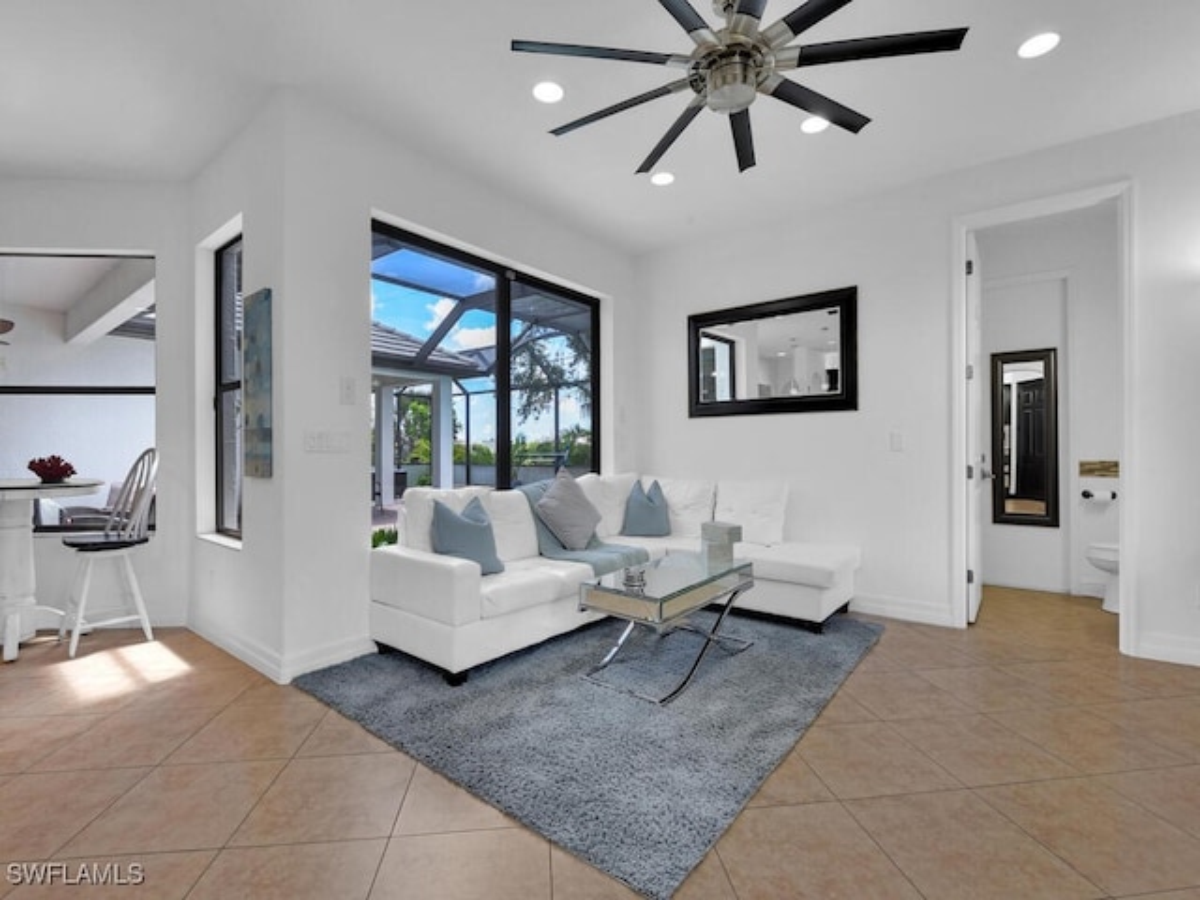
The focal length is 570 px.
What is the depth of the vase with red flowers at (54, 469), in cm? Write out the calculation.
Opposite edges: (31, 472), (73, 464)
Physical span ≈ 23.6 cm
Span in pixels = sqrt((73 - 31)^2 + (472 - 464)^2) = 43 px
Distance from the camera = focal length * physical span / span in pixels = 570 * 23.6 / 43 = 312.8 cm
